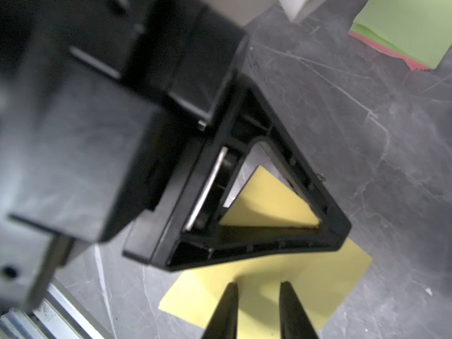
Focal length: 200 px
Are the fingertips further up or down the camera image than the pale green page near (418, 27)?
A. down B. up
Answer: A.
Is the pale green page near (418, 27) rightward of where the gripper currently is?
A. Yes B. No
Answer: A.
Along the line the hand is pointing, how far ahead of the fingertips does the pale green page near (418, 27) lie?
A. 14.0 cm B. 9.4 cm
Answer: A.
